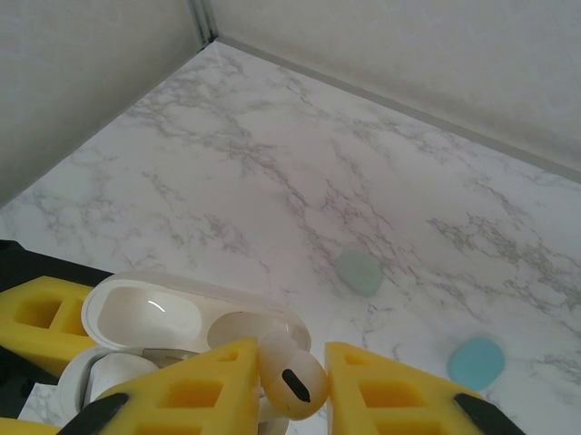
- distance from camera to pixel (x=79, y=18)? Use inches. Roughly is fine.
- 23 in
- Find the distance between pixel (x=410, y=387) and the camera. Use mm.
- 68 mm
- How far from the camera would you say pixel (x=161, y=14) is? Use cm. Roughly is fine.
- 69 cm
